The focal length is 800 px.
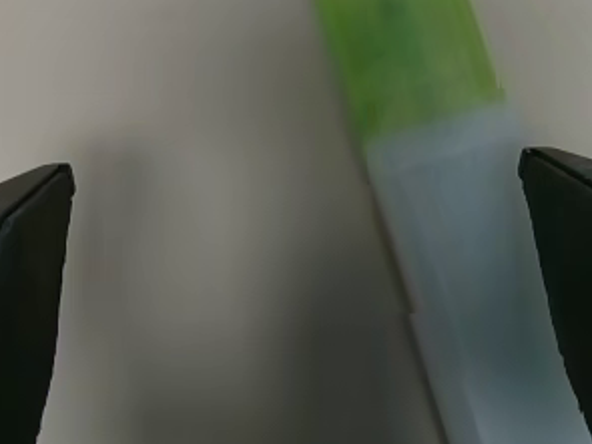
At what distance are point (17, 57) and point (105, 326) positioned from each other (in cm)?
5.5

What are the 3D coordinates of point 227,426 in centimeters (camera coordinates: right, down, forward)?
(-1.2, 3.6, 14.4)

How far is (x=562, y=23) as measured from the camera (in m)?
0.147

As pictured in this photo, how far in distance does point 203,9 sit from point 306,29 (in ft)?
0.066

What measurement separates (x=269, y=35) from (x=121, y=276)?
0.174 feet

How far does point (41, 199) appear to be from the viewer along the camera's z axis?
10.6 centimetres

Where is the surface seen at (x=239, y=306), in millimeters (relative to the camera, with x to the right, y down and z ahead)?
(-10, 15, 145)

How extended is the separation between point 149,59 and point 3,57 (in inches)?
1.16

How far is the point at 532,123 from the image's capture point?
0.146 meters

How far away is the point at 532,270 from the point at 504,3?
4.9 centimetres

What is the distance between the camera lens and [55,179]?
0.113 meters

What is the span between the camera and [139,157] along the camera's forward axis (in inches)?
5.81

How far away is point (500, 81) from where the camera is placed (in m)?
0.147

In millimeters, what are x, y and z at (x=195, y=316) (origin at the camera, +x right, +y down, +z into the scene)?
(-18, 17, 145)

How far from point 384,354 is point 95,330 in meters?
0.052

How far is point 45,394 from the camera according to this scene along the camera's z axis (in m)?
0.106

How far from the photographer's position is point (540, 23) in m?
0.147

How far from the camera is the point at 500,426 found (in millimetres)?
139
